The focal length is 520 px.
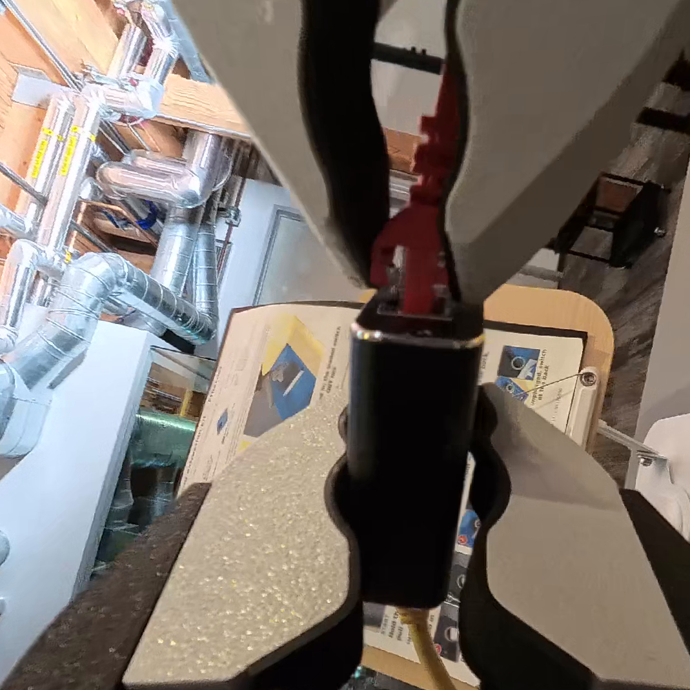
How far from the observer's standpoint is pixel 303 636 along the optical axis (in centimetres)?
6.3

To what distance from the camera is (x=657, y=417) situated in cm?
51.9

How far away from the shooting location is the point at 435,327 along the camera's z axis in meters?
0.082

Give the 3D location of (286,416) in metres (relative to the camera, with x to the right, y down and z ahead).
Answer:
(-0.052, 0.073, 0.508)

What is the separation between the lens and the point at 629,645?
0.186ft

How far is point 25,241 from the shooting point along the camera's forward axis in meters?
2.723

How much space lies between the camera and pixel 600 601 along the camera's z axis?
63 mm

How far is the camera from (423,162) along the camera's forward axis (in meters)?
0.086

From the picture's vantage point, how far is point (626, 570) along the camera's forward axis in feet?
0.222

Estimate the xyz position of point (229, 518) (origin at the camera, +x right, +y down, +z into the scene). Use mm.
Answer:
(-18, 29, 85)

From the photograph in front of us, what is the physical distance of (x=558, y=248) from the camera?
2668 millimetres
